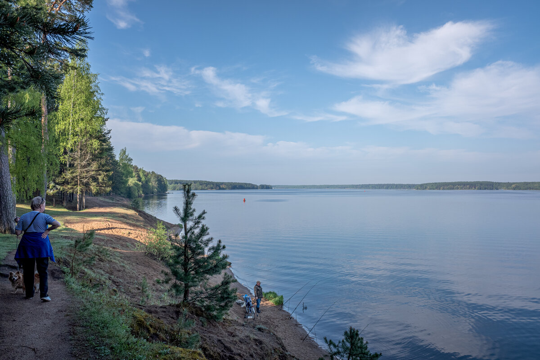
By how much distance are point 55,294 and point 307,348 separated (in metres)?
9.60

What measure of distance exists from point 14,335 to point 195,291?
14.7ft

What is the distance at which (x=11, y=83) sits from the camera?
695 cm

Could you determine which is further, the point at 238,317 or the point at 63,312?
the point at 238,317

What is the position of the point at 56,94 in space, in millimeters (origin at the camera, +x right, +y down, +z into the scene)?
(-5251, -2093, 7070)

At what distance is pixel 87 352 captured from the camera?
466 centimetres

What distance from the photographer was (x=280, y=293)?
19.1m

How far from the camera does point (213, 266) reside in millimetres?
8414

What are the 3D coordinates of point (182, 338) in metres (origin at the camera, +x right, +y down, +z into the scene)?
(-1.96, 3.52, 6.42)

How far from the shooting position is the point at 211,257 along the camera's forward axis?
848 centimetres

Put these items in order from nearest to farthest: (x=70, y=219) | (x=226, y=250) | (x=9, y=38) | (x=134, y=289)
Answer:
1. (x=9, y=38)
2. (x=134, y=289)
3. (x=70, y=219)
4. (x=226, y=250)

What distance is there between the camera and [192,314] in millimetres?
8430

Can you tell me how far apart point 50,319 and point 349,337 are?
263 inches

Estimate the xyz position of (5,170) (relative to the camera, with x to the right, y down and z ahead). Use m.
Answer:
(-13.16, -0.46, 14.32)

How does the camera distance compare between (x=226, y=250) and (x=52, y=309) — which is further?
(x=226, y=250)

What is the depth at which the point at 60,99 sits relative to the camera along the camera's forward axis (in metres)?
7.21

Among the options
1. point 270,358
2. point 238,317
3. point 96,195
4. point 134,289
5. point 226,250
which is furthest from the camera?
point 96,195

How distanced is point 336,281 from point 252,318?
946 cm

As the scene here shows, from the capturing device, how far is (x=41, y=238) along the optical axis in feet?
21.4

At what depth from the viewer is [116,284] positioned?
35.9 ft

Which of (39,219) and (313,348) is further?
(313,348)

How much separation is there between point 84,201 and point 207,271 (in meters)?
35.7

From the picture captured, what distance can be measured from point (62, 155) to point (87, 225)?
64.7ft
